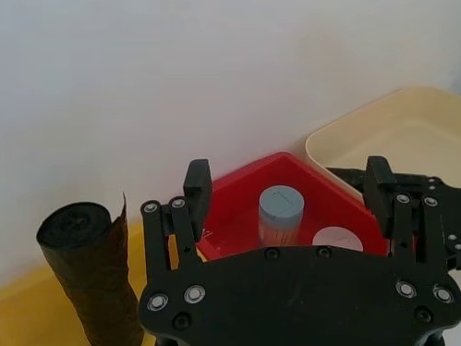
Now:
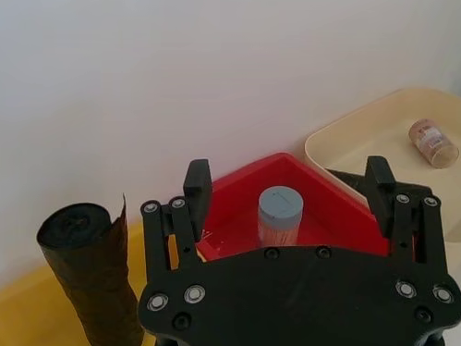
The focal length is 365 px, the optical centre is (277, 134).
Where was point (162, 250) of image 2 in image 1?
on the gripper
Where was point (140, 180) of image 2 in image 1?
[140, 180]
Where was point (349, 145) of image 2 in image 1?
[349, 144]
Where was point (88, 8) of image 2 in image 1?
[88, 7]
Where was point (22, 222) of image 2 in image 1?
[22, 221]
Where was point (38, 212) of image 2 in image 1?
[37, 211]
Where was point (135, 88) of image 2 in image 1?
[135, 87]
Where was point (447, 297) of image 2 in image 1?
on the gripper
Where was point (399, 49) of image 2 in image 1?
[400, 48]
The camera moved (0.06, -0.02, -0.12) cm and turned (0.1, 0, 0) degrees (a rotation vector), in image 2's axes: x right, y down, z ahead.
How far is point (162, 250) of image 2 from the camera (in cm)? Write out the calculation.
In image 1: it moves with the camera, so can't triangulate
Estimated depth ≈ 13.5 cm
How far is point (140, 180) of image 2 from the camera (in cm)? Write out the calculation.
In image 1: (140, 180)
Lens distortion: small
With the camera's turn undone = (140, 180) rotated by (-0.1, 0, 0) degrees = (140, 181)
Parallax in y = 181 − 180 = 1 px, too small to triangulate
Estimated depth ≈ 37.6 cm
